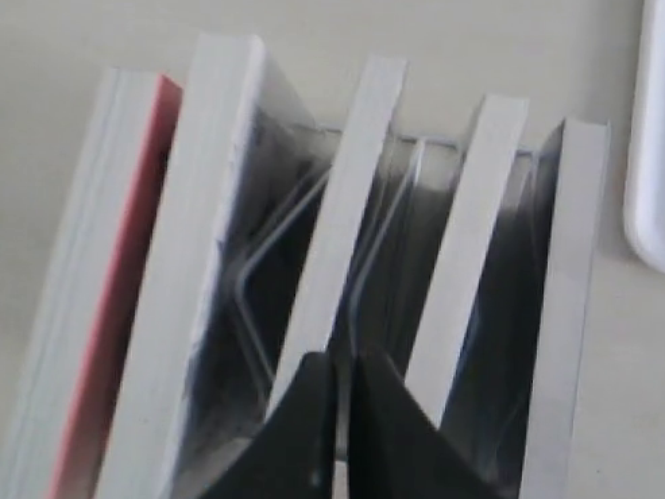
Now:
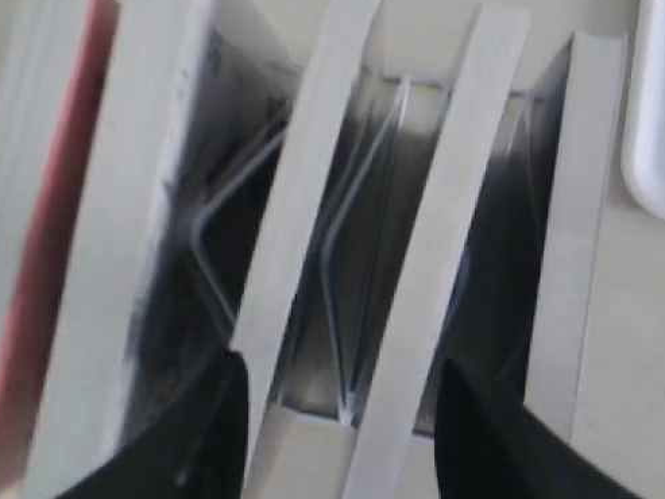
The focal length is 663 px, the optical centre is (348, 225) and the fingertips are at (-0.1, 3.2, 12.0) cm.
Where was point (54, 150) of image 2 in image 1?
[125, 216]
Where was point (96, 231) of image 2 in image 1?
[161, 285]
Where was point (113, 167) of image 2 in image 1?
[176, 230]
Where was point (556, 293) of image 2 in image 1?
[554, 334]
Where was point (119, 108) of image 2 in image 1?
[180, 178]
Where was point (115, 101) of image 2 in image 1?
[177, 173]
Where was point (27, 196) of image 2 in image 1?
[103, 257]
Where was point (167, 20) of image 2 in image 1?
[222, 103]
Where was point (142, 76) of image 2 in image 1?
[200, 150]
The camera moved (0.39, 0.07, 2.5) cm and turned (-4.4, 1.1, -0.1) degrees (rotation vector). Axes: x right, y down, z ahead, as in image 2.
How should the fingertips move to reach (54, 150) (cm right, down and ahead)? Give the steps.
Same point in image 1: (125, 216)
Lens distortion: small
Without the rotation = (125, 216) rotated by (4.4, -1.1, 0.1) degrees = (110, 164)
Disparity in x = 110 - 54 = 56 px
Pixels from centre = 110 - 348 = -238 px
Depth = (focal length * move right - pixels from centre * move ahead) / disparity = (663 * 0.39 - (-238) * 2.5) / 56 = (258.57 - (-595)) / 56 = 853.57 / 56 = 15.2 cm
Right of the camera = (x - centre x) * depth / focal length = (54 - 348) * 15.2 / 663 = -6.7 cm
Down from the camera = (y - centre y) * depth / focal length = (150 - 225) * 15.2 / 663 = -1.7 cm
From the fingertips = (right, down, depth) - fingertips = (-6.7, -1.7, 15.2) - (-0.1, 3.2, 12.0) = (-6.6, -4.9, 3.2) cm
Is that point where the fingertips would close? no
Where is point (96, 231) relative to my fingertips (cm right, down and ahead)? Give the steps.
Same point in image 1: (161, 285)
Lens distortion: small
Without the rotation = (161, 285) rotated by (4.4, -1.1, 0.1) degrees = (148, 234)
Disparity in x = 148 - 96 = 52 px
Pixels from centre = 148 - 348 = -200 px
Depth = (focal length * move right - pixels from centre * move ahead) / disparity = (663 * 0.39 - (-200) * 2.5) / 52 = (258.57 - (-500)) / 52 = 758.57 / 52 = 14.6 cm
Right of the camera = (x - centre x) * depth / focal length = (96 - 348) * 14.6 / 663 = -5.5 cm
Down from the camera = (y - centre y) * depth / focal length = (231 - 225) * 14.6 / 663 = 0.1 cm
From the fingertips = (right, down, depth) - fingertips = (-5.5, 0.1, 14.6) - (-0.1, 3.2, 12.0) = (-5.4, -3.1, 2.6) cm
Is that point where the fingertips would close? no
